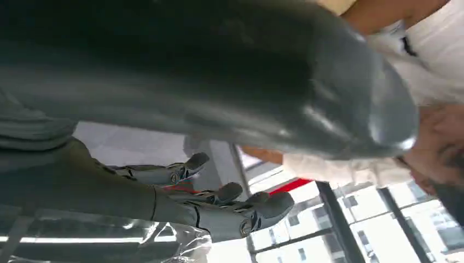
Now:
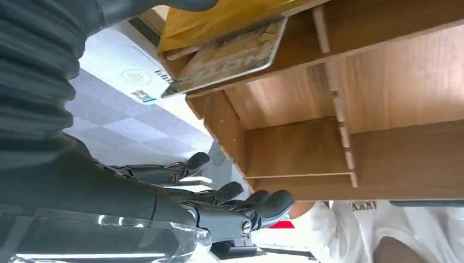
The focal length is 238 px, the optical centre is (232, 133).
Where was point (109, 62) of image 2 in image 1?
out of view
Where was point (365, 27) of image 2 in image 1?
out of view
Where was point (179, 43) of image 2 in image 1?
out of view
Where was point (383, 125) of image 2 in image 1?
out of view
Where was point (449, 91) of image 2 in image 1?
out of view
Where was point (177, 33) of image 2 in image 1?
out of view
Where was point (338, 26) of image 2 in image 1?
out of view
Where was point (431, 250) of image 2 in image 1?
[421, 93]
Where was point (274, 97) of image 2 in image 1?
out of view
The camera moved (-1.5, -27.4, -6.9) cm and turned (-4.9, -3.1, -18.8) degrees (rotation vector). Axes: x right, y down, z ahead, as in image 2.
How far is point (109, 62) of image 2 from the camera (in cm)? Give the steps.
Same point in image 1: out of view, so can't triangulate
Depth by eye ≈ 23.9 cm
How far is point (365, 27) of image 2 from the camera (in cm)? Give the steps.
Same point in image 1: out of view, so can't triangulate
Depth by eye ≈ 13.4 cm
